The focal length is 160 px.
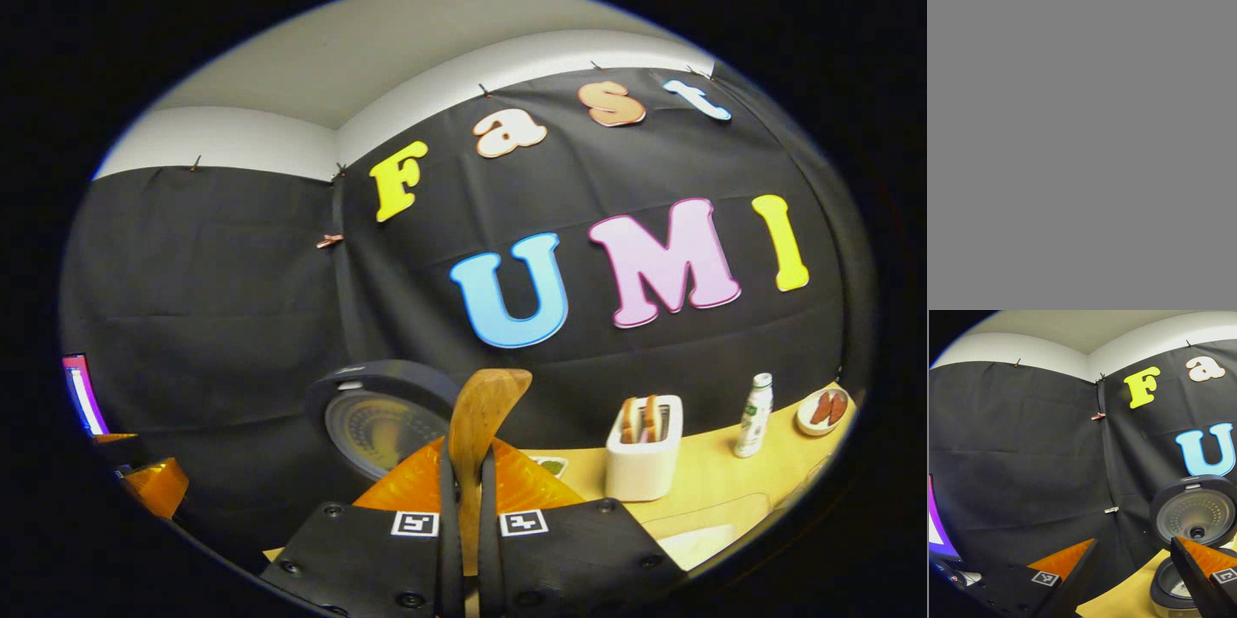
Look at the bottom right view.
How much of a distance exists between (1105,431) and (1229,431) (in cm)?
82.2

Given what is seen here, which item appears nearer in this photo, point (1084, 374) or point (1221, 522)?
point (1221, 522)

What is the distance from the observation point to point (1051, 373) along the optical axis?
96.7 centimetres

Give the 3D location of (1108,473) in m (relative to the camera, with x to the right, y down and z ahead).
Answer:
(0.177, 0.077, 1.096)

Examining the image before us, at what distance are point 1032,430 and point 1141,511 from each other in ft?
2.859

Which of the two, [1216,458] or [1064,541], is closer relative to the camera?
[1216,458]

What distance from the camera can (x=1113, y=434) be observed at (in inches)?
43.38

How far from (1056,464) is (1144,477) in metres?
0.535

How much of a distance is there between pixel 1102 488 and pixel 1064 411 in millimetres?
628

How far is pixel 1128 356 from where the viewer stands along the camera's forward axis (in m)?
1.062

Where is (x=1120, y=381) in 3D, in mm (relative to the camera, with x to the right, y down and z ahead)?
(237, -720, 1045)

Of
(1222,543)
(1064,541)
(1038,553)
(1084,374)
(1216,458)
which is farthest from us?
(1084,374)

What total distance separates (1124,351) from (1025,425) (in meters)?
1.190

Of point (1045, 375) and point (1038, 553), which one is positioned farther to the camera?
point (1045, 375)

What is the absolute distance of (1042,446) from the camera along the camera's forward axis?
2.828 feet

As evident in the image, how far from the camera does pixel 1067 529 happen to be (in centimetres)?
83.6

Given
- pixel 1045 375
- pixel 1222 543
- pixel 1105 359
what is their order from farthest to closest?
pixel 1105 359
pixel 1045 375
pixel 1222 543

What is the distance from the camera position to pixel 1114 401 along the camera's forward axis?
42.65 inches

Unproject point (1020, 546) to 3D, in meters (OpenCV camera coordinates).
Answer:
(-0.354, 0.452, 0.666)

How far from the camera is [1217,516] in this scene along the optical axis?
0.267 meters

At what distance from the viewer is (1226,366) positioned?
1.547 ft

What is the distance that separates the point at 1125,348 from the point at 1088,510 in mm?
1603

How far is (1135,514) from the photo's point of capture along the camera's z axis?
0.977 m
